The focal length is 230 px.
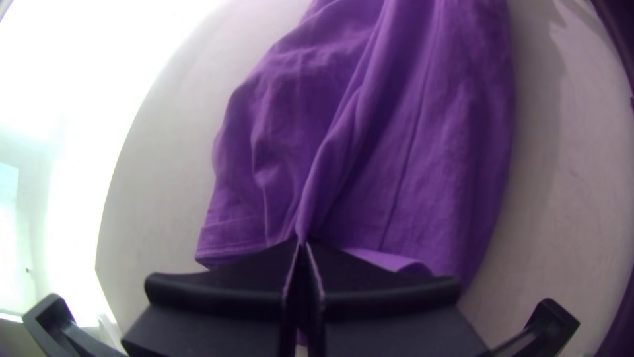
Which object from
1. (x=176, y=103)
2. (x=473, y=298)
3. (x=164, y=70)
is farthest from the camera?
(x=164, y=70)

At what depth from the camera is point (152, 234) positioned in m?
0.209

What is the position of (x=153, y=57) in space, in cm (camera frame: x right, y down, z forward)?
(-31.1, -26.5, 35.2)

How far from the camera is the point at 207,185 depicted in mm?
184

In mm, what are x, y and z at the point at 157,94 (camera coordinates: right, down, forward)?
(-220, -136, 280)

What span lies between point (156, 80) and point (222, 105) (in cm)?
21.8

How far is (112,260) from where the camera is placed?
0.255 m

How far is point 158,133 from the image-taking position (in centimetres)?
24.5

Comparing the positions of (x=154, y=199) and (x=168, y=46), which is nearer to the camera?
(x=154, y=199)

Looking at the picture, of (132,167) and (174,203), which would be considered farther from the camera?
(132,167)

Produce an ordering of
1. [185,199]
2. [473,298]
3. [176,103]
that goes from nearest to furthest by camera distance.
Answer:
[473,298], [185,199], [176,103]

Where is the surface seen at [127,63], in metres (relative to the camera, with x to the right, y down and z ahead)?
(-0.373, -0.256, 0.332)

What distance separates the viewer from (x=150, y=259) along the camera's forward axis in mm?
204

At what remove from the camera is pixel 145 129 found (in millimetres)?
269

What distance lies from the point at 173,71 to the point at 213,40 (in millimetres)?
84

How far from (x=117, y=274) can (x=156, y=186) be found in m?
0.182

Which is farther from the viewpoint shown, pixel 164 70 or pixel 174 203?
pixel 164 70

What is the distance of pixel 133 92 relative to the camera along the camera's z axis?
34.9 centimetres

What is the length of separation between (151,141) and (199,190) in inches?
5.46

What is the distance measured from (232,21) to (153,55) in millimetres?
258

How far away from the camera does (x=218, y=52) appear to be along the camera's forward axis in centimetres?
23.1

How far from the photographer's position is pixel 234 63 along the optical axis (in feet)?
0.689

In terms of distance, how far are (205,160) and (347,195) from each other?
0.434ft
